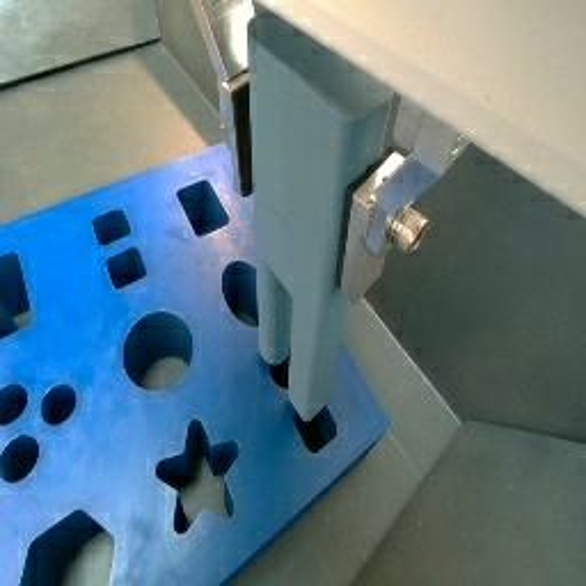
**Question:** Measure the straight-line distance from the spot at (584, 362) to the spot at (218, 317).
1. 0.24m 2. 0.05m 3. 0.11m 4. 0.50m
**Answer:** 1.

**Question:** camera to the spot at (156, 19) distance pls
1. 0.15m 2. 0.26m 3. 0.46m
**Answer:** 3.

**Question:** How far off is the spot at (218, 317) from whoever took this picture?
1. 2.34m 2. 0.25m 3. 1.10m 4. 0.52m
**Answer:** 2.

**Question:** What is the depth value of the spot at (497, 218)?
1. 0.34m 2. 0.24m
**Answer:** 2.

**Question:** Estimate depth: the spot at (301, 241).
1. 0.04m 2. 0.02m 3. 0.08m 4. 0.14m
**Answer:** 4.

